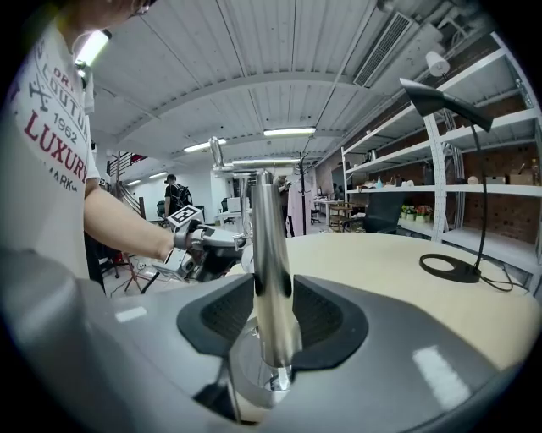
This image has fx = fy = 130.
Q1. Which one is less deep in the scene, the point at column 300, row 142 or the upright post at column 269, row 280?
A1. The upright post at column 269, row 280 is the nearer one.

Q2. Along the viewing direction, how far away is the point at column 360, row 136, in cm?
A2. It's roughly 243.5 centimeters from the lens.

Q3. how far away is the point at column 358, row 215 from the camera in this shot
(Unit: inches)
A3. Depth: 79.0 inches.

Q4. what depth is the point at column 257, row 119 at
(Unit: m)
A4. 2.594 meters, roughly.

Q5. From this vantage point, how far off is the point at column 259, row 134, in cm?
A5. Depth: 331.3 centimeters.

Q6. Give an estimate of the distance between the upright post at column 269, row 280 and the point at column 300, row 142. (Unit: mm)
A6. Roughly 4613 millimeters in a straight line.

